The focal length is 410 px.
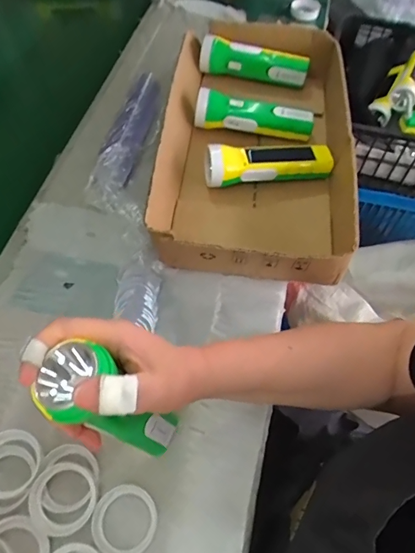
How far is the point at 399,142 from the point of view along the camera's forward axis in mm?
756

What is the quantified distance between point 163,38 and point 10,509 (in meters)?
0.731

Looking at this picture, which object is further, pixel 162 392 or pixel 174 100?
pixel 174 100

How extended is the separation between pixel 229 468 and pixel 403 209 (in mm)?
675

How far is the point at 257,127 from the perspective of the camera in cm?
58.3

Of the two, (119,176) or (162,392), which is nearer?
(162,392)

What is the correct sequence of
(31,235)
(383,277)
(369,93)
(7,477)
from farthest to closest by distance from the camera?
1. (369,93)
2. (383,277)
3. (31,235)
4. (7,477)

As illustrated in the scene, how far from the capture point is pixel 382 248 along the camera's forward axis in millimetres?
773

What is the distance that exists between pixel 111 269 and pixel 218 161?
0.187 meters

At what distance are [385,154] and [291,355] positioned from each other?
1.903 feet

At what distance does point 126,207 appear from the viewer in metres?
0.515

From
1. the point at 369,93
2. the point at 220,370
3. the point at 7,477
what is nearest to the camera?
the point at 220,370

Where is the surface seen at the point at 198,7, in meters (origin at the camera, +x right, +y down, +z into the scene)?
(-0.016, -0.517, 0.796)

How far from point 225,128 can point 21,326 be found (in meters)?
0.385

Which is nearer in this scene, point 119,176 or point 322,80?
point 119,176

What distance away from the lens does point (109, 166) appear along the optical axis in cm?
51.8

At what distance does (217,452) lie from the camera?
38.6 cm

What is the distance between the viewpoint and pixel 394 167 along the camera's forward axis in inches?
31.41

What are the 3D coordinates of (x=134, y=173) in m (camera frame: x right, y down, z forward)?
(-0.099, -0.138, 0.556)

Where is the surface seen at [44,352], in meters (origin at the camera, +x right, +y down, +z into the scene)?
(-0.105, 0.049, 0.268)

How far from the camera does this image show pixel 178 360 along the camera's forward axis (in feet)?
1.002

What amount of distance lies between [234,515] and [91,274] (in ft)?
0.951

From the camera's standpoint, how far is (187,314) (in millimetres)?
457
